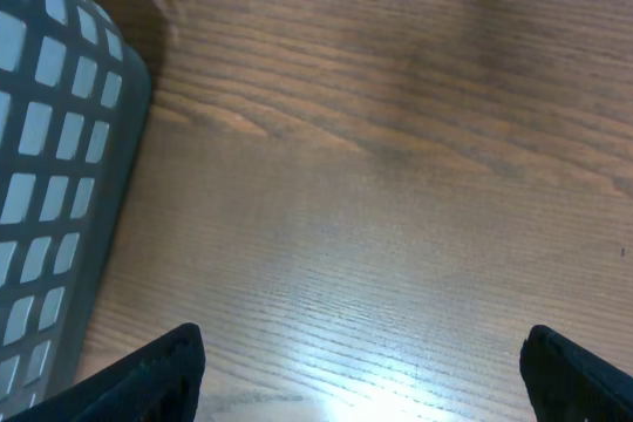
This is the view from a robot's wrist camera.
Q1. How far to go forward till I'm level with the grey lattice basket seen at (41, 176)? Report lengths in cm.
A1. 11.8 centimetres.

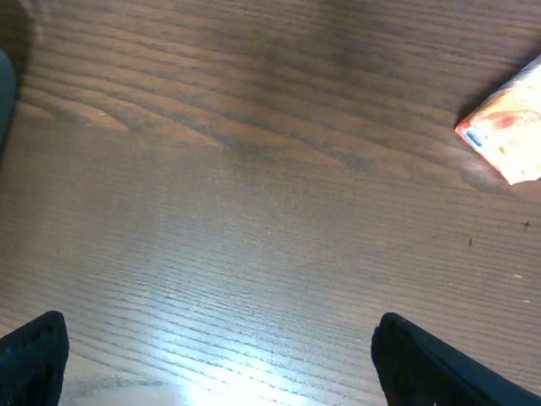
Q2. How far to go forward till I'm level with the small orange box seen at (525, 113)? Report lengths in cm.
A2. 15.8 centimetres.

